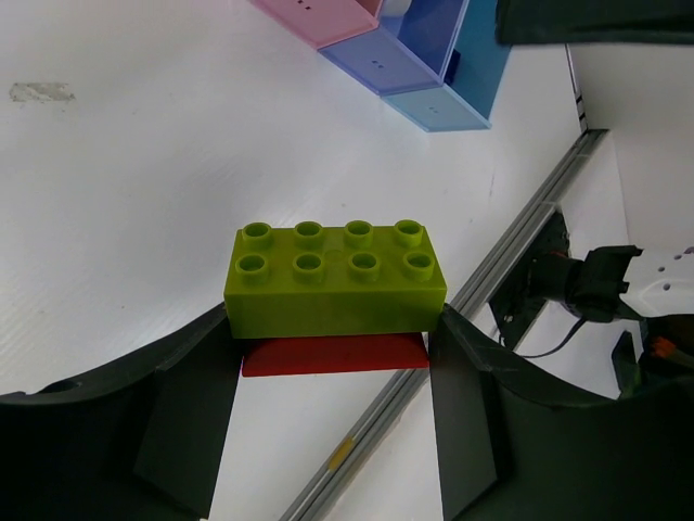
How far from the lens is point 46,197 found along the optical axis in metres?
0.248

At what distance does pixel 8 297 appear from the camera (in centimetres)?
24.6

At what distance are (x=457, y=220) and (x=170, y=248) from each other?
31.8 cm

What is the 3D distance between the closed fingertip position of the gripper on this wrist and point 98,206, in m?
0.198

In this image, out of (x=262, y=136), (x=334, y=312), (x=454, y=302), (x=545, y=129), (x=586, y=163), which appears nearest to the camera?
(x=334, y=312)

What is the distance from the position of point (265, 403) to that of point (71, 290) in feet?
0.596

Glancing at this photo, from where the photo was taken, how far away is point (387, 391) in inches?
18.53

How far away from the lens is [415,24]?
368 millimetres

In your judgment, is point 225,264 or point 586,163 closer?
point 225,264

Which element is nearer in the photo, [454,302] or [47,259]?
[47,259]

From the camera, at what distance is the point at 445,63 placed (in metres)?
0.332

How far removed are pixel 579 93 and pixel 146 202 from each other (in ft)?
2.089

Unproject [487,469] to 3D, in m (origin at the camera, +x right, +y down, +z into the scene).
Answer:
(0.025, 0.037, 0.077)

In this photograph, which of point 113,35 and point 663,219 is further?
point 663,219

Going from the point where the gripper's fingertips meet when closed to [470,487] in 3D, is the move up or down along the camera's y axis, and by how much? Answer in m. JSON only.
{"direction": "down", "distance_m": 0.030}

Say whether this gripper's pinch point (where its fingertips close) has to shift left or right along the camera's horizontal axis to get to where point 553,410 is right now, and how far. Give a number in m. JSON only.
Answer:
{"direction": "right", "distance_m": 0.032}

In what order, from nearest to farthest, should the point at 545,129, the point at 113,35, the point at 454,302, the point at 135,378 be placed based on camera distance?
the point at 135,378, the point at 113,35, the point at 454,302, the point at 545,129

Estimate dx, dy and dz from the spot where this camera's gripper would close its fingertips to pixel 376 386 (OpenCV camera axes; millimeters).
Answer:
(38, 115, 309)

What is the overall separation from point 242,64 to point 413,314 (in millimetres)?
257

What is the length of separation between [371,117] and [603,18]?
0.301 m

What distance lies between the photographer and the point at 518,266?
0.571 m

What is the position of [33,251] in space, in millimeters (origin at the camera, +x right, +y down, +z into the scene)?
(-186, -8, 249)

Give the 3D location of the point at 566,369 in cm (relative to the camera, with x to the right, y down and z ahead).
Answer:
(39.3, 18.9, 75.8)

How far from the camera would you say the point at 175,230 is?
0.298 m

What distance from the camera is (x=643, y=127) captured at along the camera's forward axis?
2.116 feet

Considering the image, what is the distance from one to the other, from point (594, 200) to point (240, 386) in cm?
63.1

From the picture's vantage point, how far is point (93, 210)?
26.5 cm
